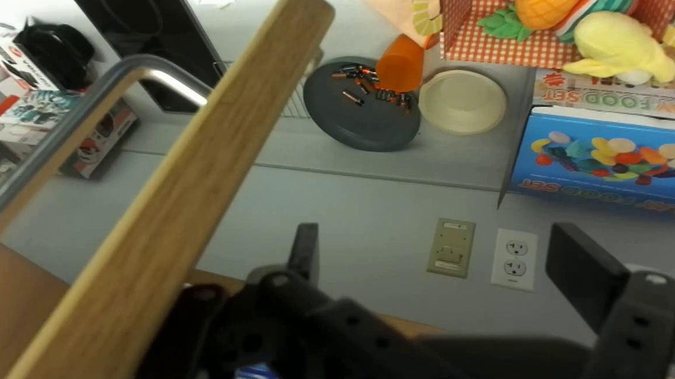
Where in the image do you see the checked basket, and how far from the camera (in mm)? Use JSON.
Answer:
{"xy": [473, 47], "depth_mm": 623}

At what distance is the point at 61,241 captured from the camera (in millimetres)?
1121

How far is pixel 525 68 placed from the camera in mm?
711

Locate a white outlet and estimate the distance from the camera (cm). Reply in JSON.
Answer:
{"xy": [515, 259], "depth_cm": 76.0}

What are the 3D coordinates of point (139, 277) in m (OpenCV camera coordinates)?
(-0.042, 0.019, 0.092)

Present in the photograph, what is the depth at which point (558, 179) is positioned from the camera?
2.173 ft

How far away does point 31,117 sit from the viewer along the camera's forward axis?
1.17 meters

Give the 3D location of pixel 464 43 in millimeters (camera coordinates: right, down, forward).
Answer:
(189, -218, 630)

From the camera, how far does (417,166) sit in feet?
3.11

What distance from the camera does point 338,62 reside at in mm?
843

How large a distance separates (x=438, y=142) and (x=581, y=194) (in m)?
0.33

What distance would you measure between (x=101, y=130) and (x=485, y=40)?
41.11 inches

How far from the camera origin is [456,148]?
92.9 cm

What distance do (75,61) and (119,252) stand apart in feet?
4.14

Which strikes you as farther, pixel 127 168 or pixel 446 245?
pixel 127 168

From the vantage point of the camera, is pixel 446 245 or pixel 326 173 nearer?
pixel 446 245

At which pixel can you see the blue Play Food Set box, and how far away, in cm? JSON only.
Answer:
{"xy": [618, 161], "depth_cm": 58.5}

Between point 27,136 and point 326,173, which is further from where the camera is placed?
point 27,136

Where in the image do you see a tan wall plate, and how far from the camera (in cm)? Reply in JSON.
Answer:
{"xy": [452, 248], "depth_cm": 80.7}

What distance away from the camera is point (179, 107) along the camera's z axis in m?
1.18

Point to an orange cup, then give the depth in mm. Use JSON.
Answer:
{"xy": [400, 64], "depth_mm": 718}

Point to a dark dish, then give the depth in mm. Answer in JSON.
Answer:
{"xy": [360, 132], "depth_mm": 975}

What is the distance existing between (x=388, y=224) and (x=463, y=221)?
0.489ft
